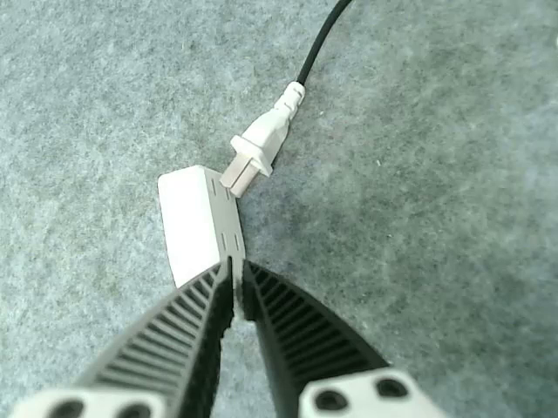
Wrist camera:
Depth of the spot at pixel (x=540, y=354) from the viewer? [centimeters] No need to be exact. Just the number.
13
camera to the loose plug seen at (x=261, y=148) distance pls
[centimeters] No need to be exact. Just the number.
16
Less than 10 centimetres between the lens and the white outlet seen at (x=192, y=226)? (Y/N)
N
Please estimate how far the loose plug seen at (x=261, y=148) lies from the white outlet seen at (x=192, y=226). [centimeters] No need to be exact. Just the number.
4
